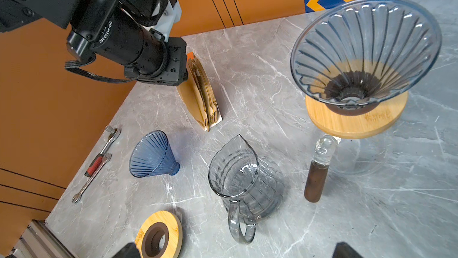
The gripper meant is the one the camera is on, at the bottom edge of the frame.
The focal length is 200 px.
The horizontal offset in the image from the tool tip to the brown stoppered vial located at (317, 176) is 3.9 inches right.
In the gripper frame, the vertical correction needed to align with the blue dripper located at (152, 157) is 5.4 inches down.
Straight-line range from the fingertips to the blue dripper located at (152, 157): 15.0 inches.
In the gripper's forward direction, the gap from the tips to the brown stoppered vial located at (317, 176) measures 5.2 inches.
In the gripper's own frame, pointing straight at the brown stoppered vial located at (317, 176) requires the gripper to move down.
